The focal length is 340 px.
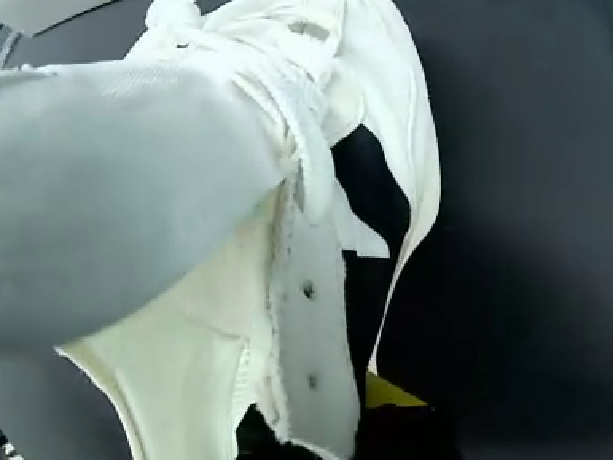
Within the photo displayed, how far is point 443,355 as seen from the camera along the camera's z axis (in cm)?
16.4

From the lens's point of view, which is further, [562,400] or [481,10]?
[481,10]

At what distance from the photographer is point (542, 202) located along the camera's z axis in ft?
0.506

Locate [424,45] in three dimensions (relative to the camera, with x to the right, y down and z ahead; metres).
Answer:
(0.070, -0.118, 0.178)

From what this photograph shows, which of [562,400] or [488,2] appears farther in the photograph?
[488,2]

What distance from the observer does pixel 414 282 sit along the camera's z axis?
172 millimetres

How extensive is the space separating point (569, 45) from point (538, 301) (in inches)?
7.02

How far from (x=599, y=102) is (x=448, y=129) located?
0.116 metres

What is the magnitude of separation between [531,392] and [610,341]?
0.210 ft

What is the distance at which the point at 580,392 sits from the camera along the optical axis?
13.6 cm

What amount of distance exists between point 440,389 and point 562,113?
0.605 ft

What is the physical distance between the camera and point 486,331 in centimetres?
15.9

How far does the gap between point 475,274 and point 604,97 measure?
157 mm

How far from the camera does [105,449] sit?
23.4 centimetres

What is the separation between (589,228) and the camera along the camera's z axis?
14.4 centimetres

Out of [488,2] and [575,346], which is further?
[488,2]

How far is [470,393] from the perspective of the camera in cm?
15.8

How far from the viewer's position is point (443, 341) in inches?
6.50

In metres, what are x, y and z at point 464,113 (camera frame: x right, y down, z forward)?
(0.089, -0.069, 0.170)

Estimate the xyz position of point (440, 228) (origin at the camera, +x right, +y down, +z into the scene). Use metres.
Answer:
(0.072, -0.001, 0.170)
